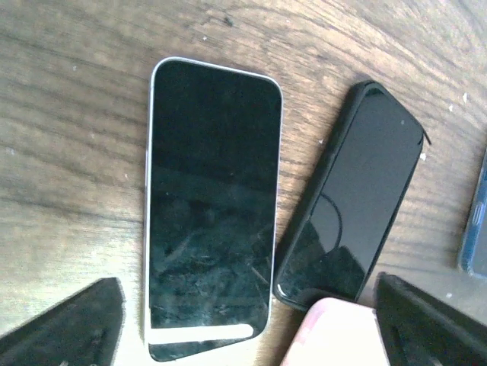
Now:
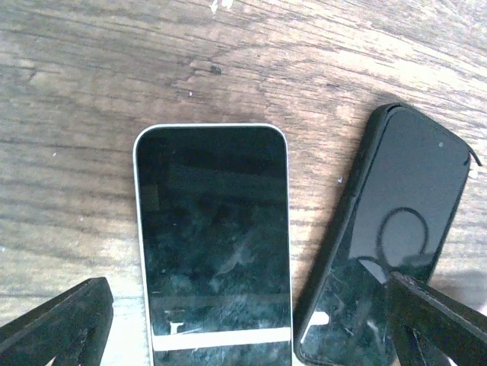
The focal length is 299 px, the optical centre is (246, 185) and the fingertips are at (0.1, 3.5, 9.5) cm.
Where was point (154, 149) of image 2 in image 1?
[170, 78]
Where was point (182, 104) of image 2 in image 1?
[196, 46]
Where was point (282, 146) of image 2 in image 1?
[279, 99]
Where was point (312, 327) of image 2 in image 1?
[287, 271]
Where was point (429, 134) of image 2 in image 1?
[394, 112]
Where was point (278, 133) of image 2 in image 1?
[278, 88]
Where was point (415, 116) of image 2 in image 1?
[385, 94]
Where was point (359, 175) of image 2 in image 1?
[338, 137]
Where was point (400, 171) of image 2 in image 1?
[369, 142]
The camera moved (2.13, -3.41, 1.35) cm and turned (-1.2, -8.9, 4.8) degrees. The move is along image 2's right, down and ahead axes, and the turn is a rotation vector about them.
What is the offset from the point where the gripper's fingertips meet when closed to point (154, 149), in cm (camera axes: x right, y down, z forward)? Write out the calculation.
Match in image 1: (170, 78)
Lens distortion: small
With the camera's turn undone = (170, 78) rotated by (1.2, 8.9, -4.8) degrees = (209, 79)
Parallax in y = 79 - 149 = -70 px
Pixels from centre = 79 - 185 = -106 px
Depth = (focal length * move down - pixels from centre * move ahead) / parallax = (299 * (-3.41) - (-106) * 1.35) / (-70) = (-1019.59 - (-143.1)) / (-70) = -876.49 / (-70) = 12.5 cm
Right of the camera = (x - centre x) * depth / focal length = (154 - 246) * 12.5 / 299 = -3.8 cm
Down from the camera = (y - centre y) * depth / focal length = (149 - 185) * 12.5 / 299 = -1.5 cm
Offset = (right, down, depth) - fingertips = (-3.8, -1.5, 12.5) - (0.1, 3.5, 9.5) = (-3.9, -5.0, 3.0) cm
Between the fingers? no
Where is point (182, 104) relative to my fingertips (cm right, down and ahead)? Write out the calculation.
Match in image 1: (196, 46)
Lens distortion: small
With the camera's turn undone = (196, 46) rotated by (1.2, 8.9, -4.8) degrees = (231, 43)
Parallax in y = 43 - 104 = -61 px
Pixels from centre = 43 - 185 = -142 px
Depth = (focal length * move down - pixels from centre * move ahead) / parallax = (299 * (-3.41) - (-142) * 1.35) / (-61) = (-1019.59 - (-191.7)) / (-61) = -827.89 / (-61) = 13.6 cm
Right of the camera = (x - centre x) * depth / focal length = (182 - 246) * 13.6 / 299 = -2.9 cm
Down from the camera = (y - centre y) * depth / focal length = (104 - 185) * 13.6 / 299 = -3.7 cm
Offset = (right, down, depth) - fingertips = (-2.9, -3.7, 13.6) - (0.1, 3.5, 9.5) = (-3.0, -7.2, 4.1) cm
Between the fingers? no
